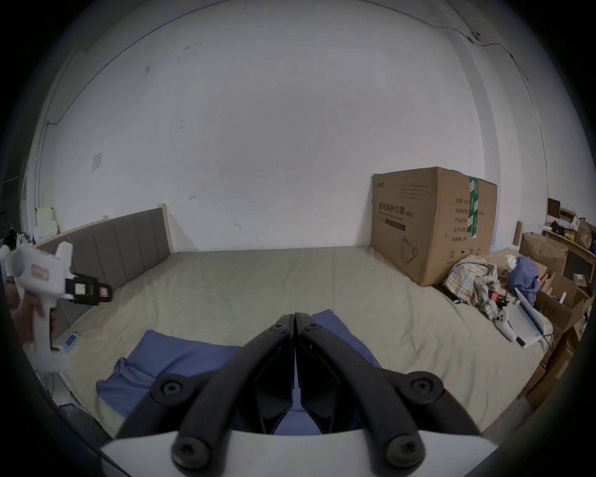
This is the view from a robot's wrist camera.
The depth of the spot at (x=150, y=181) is 40.9in.
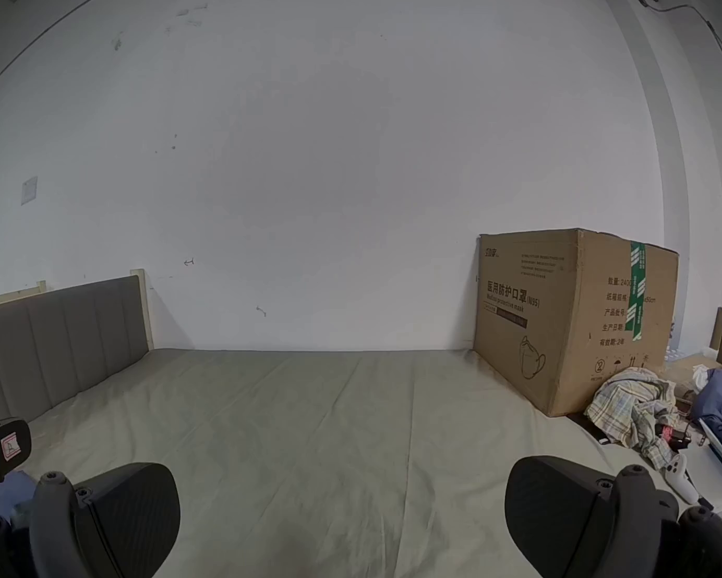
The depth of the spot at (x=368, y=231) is 47.0in.
